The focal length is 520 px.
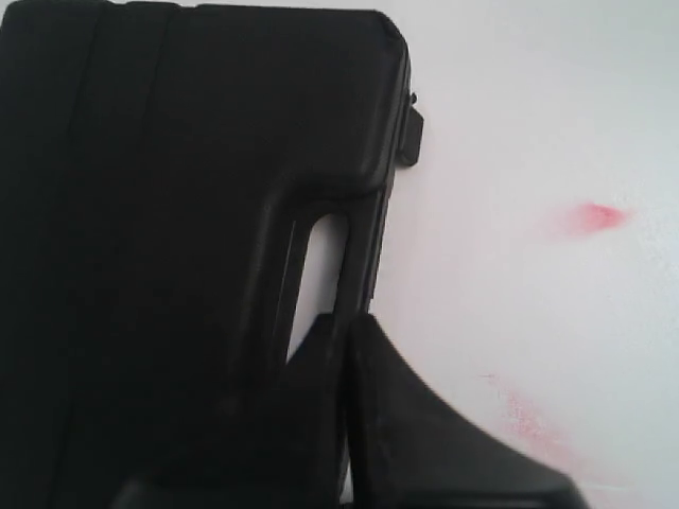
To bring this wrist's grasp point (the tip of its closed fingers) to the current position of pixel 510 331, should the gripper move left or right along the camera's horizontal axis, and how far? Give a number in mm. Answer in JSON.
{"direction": "right", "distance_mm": 79}

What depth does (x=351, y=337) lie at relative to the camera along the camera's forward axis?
0.335 feet

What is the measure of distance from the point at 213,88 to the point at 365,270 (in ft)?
0.353

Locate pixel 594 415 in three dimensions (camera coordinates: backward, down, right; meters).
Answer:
(-0.233, 0.081, 0.113)

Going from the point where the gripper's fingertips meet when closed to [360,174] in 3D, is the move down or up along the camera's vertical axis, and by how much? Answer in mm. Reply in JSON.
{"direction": "up", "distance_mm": 58}

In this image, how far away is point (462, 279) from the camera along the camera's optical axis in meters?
0.255

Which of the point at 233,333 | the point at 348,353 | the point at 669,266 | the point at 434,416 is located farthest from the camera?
the point at 669,266

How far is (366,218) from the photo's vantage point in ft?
0.758

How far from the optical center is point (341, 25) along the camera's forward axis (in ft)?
0.760

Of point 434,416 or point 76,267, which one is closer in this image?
point 434,416

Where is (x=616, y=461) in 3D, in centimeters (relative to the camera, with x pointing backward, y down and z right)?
(-22.8, 9.9, 12.0)

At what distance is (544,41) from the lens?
0.268 meters

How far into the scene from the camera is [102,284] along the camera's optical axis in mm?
231

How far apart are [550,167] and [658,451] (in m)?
0.134

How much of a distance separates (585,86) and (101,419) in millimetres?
270

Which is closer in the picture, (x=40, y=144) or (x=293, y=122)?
(x=293, y=122)

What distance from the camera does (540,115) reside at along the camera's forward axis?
26.2 cm

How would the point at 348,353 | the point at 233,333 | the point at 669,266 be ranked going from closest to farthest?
the point at 348,353, the point at 233,333, the point at 669,266

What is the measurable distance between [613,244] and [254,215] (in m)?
0.165

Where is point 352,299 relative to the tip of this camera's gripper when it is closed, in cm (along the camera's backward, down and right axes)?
(-10.6, -0.5, 0.5)

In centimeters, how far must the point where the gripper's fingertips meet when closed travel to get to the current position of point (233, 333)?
10.7

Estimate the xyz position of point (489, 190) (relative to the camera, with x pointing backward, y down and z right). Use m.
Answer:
(-0.260, -0.021, 0.075)

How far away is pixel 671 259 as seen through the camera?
0.781 ft

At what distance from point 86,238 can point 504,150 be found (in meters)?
0.202

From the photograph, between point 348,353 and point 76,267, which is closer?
point 348,353

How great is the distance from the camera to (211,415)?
0.696 feet
